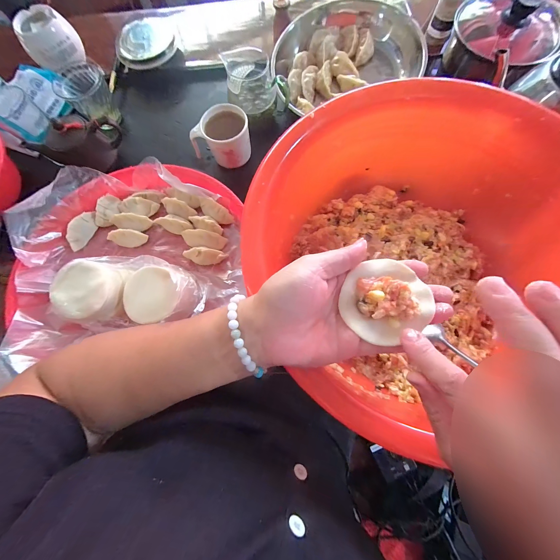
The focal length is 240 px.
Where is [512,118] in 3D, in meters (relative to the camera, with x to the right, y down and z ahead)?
(0.280, -0.194, 0.292)

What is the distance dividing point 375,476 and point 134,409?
1.763ft

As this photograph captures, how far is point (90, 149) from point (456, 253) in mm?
598

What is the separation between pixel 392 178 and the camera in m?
0.403

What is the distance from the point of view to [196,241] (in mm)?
383

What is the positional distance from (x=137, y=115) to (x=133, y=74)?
7.3cm

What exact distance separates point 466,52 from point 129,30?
0.620m

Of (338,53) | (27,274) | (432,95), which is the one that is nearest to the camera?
(432,95)

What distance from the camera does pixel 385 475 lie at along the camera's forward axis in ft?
1.669

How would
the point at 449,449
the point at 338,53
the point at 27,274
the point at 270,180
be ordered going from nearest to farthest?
the point at 449,449, the point at 270,180, the point at 27,274, the point at 338,53

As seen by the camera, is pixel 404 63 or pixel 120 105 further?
pixel 120 105

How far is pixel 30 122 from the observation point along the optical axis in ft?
1.488

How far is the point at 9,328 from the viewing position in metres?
0.321

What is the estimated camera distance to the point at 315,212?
390 millimetres

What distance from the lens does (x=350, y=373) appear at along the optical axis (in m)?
0.298

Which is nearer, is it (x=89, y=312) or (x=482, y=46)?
(x=89, y=312)

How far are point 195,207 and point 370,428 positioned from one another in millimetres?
385

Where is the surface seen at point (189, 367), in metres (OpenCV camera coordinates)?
(-0.072, 0.070, 0.194)

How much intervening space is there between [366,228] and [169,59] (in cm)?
56.0

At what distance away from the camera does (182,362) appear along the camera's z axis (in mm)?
195

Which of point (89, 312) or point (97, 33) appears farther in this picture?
point (97, 33)

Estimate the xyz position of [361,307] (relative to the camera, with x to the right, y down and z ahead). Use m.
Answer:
(0.067, 0.023, 0.198)

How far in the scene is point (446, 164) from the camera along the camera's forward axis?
1.201 feet
